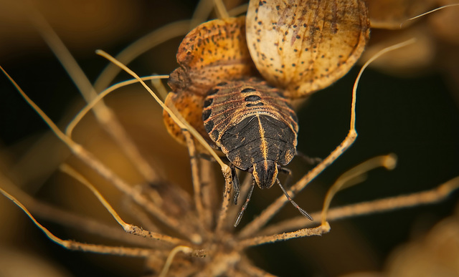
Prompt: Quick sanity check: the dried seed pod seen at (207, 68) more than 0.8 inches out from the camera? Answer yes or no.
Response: yes

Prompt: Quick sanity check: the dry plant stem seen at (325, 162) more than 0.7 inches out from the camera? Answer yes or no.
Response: yes

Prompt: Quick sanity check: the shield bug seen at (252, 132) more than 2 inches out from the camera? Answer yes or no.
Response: no

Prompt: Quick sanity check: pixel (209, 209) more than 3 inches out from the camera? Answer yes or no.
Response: no

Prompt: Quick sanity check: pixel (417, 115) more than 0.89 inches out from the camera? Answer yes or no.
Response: yes

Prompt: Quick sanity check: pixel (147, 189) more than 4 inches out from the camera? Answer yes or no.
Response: no

